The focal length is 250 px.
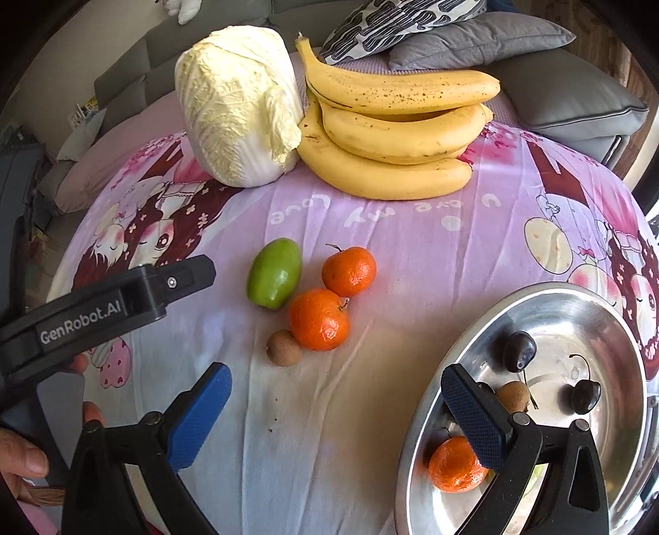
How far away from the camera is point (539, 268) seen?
0.155m

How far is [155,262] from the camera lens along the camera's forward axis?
22.8 centimetres

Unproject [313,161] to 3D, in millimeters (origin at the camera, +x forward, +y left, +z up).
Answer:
(201, 18, 113)

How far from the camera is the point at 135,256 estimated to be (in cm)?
23.9

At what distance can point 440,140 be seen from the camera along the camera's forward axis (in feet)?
0.542

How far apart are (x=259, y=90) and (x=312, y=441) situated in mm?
243

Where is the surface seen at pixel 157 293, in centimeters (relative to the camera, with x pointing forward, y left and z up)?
(6.8, 5.8, -0.1)

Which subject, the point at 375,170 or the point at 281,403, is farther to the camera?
the point at 375,170

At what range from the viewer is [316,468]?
131mm

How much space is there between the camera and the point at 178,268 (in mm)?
106

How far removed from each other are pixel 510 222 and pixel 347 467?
232 mm

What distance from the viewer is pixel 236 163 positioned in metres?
0.191

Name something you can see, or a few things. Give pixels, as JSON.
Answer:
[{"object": "metal bowl", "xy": [576, 301]}]

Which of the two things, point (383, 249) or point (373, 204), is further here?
point (373, 204)

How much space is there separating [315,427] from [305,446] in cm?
1.5

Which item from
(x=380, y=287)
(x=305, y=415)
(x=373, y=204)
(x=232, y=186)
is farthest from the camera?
(x=232, y=186)

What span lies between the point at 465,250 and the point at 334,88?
16.3cm

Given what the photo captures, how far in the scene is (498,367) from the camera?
0.458ft
